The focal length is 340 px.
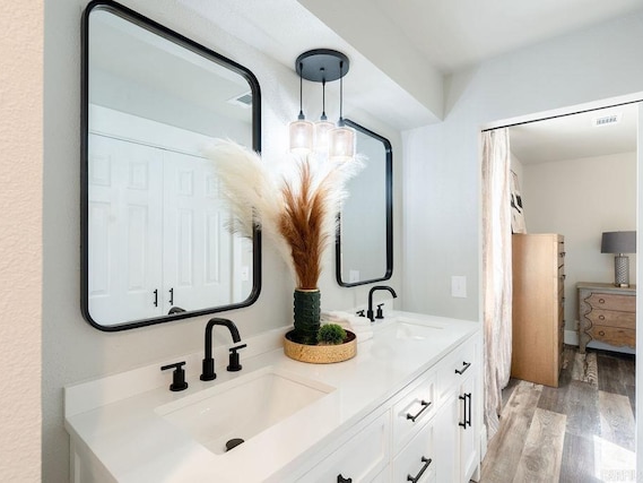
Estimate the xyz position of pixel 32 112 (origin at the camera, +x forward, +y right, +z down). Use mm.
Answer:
(402, -354, -158)

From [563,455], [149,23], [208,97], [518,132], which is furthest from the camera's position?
[518,132]

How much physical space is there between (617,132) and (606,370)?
221cm

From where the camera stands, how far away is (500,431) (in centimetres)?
242

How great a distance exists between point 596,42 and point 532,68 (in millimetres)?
262

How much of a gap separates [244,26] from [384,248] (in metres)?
1.42

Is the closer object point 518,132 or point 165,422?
point 165,422

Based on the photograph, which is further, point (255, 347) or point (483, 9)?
point (483, 9)

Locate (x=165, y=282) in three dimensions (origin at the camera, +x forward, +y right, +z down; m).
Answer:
(1.05, -0.49, 0.13)

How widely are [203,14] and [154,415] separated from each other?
1231 millimetres

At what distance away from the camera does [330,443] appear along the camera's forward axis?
2.58 ft

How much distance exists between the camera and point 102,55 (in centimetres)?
91

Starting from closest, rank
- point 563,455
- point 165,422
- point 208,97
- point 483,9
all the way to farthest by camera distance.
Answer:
point 165,422, point 208,97, point 483,9, point 563,455

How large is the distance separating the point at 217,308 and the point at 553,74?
2.01m

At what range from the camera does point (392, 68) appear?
161cm

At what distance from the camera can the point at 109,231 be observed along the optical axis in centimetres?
92

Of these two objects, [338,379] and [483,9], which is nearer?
[338,379]

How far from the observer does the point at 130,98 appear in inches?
38.7

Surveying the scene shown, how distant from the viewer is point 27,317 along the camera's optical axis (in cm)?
39

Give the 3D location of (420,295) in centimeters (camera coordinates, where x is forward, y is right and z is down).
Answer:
(222, 64, 35)

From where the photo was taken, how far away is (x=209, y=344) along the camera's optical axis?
1.02m

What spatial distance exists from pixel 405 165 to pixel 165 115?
164cm

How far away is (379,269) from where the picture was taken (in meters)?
2.08
